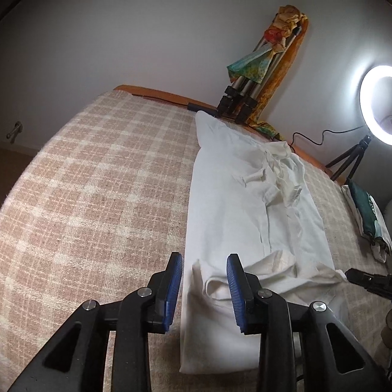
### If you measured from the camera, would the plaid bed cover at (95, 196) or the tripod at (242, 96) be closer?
Should be the plaid bed cover.

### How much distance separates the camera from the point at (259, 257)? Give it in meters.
It's about 0.180 meters away.

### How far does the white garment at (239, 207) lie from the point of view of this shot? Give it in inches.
That's 8.6 inches.

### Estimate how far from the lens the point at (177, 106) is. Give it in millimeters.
Its depth is about 363 millimeters.

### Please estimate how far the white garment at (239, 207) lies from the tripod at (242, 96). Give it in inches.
About 11.2 inches, straight-line.

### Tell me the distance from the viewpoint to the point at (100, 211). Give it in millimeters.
I'd say 162 millimeters.

